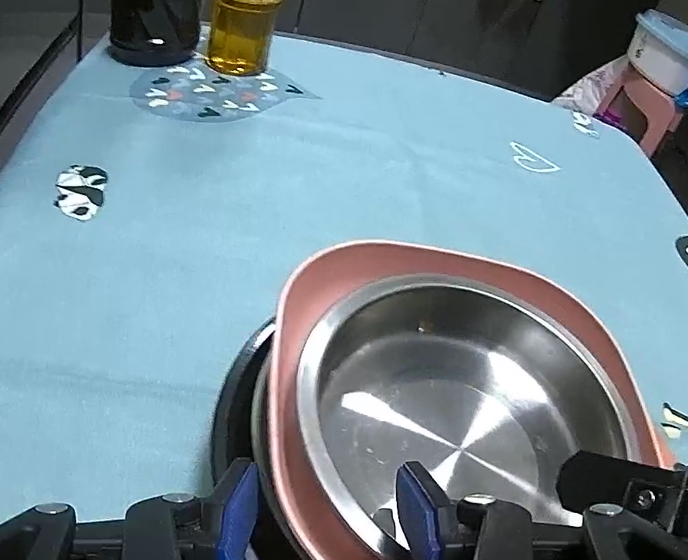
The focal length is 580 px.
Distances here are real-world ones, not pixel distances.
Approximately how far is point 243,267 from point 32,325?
0.354 feet

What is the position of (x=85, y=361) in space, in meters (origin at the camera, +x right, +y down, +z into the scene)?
(-0.110, 0.033, 0.227)

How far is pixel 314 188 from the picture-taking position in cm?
35.1

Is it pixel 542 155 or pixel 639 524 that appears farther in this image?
pixel 542 155

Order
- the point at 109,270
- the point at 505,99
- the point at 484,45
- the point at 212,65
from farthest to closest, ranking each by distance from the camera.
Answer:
the point at 484,45
the point at 505,99
the point at 212,65
the point at 109,270

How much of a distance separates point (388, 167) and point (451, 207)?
0.051 meters

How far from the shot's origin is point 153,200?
30.9cm

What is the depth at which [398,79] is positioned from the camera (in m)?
0.501

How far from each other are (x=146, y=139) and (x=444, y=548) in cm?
32.2

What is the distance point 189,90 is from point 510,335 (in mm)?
313

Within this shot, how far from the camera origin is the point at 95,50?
427 mm

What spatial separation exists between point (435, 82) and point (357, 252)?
38.4 centimetres

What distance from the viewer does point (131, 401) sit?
22.0 cm

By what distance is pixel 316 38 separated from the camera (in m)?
1.502

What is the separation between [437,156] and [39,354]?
304 mm

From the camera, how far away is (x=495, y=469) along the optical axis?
0.588ft

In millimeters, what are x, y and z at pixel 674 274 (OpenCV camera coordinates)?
(263, -10, 407)

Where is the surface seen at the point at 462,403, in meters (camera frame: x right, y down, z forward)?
(0.041, 0.041, 0.191)

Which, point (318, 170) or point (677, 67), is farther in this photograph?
point (677, 67)

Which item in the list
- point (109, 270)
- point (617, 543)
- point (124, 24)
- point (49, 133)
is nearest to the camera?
point (617, 543)

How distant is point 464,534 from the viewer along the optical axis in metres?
0.102

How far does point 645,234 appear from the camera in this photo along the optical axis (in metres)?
0.435

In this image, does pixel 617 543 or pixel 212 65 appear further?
pixel 212 65
